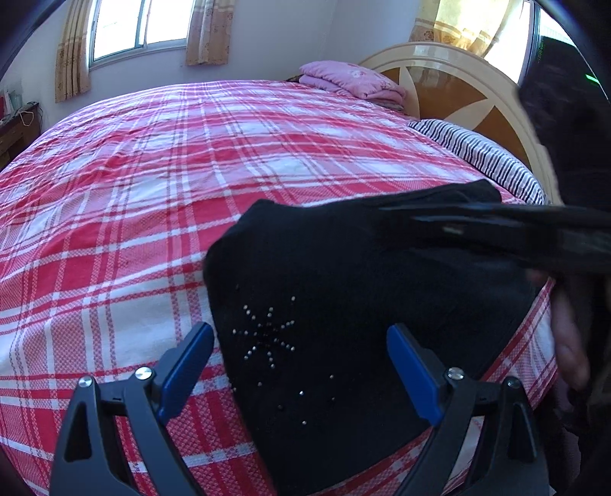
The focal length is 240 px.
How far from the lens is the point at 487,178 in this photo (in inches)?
20.42

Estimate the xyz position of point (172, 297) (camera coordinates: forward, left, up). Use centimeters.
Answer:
(13.2, 8.0, -2.4)

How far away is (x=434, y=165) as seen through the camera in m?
0.431

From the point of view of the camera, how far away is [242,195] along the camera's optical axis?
21.7 centimetres

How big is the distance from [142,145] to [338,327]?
1.255 feet

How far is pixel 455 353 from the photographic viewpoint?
10.9 cm

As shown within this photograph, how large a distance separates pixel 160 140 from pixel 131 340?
0.327 meters

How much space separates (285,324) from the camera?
0.113 m

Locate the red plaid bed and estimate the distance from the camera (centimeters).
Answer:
[153, 183], 21.3 centimeters

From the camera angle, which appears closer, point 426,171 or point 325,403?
point 325,403

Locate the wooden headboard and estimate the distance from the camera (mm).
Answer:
(458, 92), 726 mm

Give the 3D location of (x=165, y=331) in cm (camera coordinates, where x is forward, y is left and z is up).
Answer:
(11.9, 8.0, -4.3)

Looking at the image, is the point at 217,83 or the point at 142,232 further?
the point at 217,83

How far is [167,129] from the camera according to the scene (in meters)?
0.331

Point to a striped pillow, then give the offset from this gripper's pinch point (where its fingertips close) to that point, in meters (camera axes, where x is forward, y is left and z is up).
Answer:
(481, 157), offset (0.410, -0.610, 0.378)

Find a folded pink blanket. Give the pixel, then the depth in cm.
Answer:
(351, 80), 89.2 cm

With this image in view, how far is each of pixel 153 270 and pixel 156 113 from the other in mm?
525

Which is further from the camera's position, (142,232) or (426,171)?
(426,171)

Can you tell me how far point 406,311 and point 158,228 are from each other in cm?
19.5

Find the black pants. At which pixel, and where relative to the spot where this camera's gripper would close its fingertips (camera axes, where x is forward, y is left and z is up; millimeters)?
[344, 290], offset (-9, -25, 19)

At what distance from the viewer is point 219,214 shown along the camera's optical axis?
0.193 meters

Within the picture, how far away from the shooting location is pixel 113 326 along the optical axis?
0.360ft
